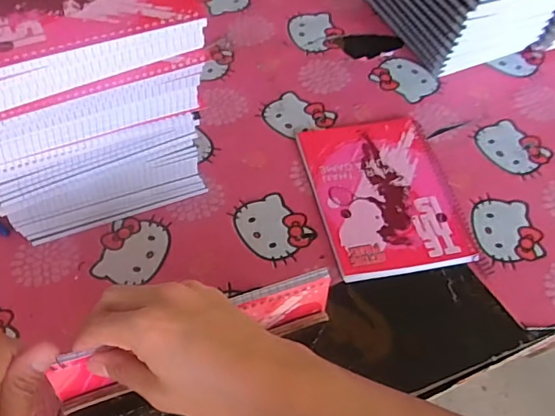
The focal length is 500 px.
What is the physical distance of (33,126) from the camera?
40.3 cm

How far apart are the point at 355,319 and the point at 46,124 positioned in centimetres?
33.9

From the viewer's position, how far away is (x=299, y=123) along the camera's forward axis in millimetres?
647

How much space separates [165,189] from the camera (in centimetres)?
54.0

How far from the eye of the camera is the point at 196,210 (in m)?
0.55

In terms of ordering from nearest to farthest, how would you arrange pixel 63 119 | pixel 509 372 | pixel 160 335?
pixel 160 335, pixel 63 119, pixel 509 372

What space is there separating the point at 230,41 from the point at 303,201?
280 mm

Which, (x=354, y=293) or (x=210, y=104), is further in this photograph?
(x=210, y=104)

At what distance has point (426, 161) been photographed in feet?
2.04

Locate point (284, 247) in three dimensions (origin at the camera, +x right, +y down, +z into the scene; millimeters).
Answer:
(5, 45, 540)

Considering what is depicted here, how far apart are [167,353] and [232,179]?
34.9 cm

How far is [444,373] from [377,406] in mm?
230

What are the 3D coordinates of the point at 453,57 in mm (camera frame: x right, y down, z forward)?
(216, -184, 697)

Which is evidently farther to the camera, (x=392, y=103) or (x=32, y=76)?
(x=392, y=103)

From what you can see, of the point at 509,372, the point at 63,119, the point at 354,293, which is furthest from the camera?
the point at 509,372

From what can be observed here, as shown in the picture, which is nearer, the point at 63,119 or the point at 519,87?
the point at 63,119

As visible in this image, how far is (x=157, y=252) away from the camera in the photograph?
20.34 inches

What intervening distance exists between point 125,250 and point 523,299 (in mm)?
415

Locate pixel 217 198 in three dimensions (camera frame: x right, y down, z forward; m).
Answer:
(-0.071, -0.008, 0.566)

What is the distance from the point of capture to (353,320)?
507 millimetres

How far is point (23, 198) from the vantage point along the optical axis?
0.45m

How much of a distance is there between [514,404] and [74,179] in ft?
4.66

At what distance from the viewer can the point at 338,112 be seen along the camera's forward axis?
0.66m
